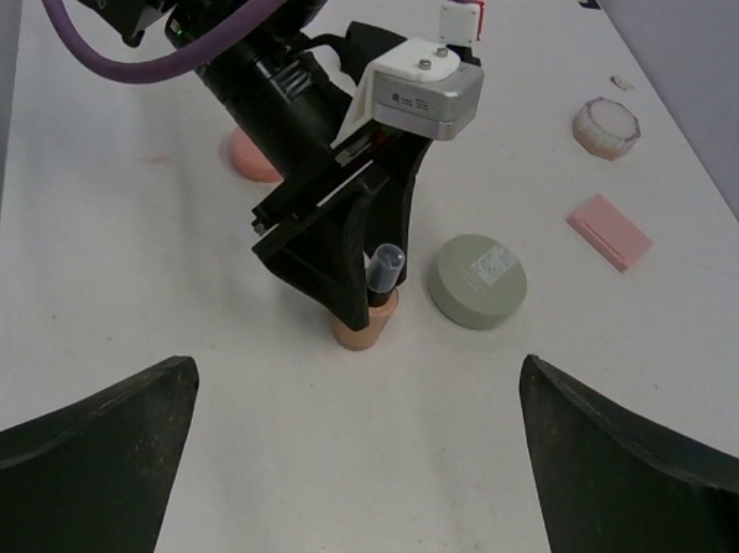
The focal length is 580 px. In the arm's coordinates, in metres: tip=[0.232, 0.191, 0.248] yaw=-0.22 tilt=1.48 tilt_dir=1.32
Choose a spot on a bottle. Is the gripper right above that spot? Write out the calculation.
Bottle: at (385, 268)
Spot straight below the gripper: (254, 548)
Error right in the picture ≈ 0.052 m
Error up in the picture ≈ 0.155 m
Picture right, in the arm's axes = (cos(yaw), sin(yaw)) = (cos(-0.22), sin(-0.22)) = (0.976, -0.218)
Picture up, in the arm's axes = (-sin(yaw), cos(yaw)) = (0.218, 0.976)
Move = error right × picture right + error up × picture up = 0.052 × (0.976, -0.218) + 0.155 × (0.218, 0.976) = (0.085, 0.140) m
New position = tip + move = (0.232, 0.191) + (0.085, 0.140) = (0.317, 0.331) m
Distance to move = √(0.085² + 0.140²) = 0.164 m
Lined up (within 0.02 m)? 0.164 ≥ 0.02, so no
